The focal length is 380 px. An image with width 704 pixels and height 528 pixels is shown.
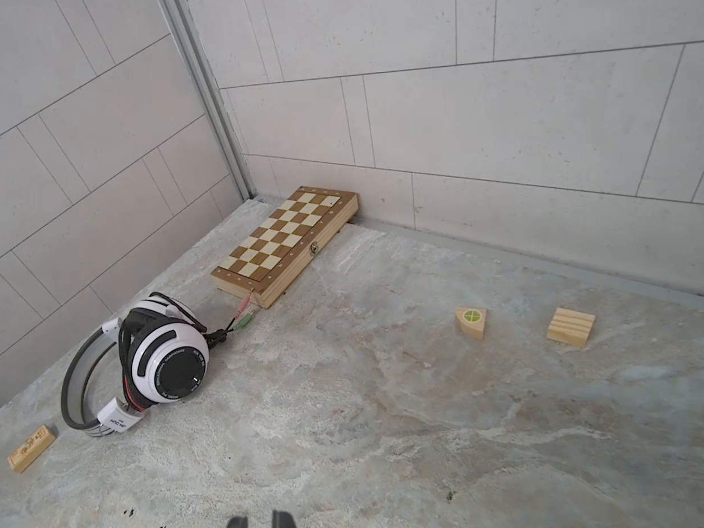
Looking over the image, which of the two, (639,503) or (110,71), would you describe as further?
(110,71)

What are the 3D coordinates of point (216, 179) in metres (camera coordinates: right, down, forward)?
(-0.293, -0.168, 0.798)

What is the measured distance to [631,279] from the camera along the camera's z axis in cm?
49.1

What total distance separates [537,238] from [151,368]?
0.48m

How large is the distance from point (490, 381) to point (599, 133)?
0.781ft

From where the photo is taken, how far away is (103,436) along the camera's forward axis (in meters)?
0.42

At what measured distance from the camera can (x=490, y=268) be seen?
0.52 meters

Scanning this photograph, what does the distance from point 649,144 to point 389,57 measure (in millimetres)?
266

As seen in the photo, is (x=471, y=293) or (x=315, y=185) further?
(x=315, y=185)

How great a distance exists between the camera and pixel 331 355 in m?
0.46

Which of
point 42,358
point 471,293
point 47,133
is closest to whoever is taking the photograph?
point 471,293

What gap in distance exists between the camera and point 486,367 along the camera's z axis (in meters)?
0.41

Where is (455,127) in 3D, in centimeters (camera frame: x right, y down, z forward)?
(11.1, -14.5, 51.6)

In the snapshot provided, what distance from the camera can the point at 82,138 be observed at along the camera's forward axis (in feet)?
1.91

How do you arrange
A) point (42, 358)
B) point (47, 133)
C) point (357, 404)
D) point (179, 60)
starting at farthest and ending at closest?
1. point (179, 60)
2. point (42, 358)
3. point (47, 133)
4. point (357, 404)

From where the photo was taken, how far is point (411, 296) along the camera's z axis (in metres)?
0.51

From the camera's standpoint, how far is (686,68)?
0.39 m

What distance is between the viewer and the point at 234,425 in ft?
1.33

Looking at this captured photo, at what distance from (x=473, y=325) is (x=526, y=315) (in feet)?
0.19

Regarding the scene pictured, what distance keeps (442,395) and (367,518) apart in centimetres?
13.4

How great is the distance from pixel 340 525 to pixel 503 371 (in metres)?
0.21

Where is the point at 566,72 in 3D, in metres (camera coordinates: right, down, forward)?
(0.182, -0.156, 0.429)

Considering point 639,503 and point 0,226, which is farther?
point 0,226
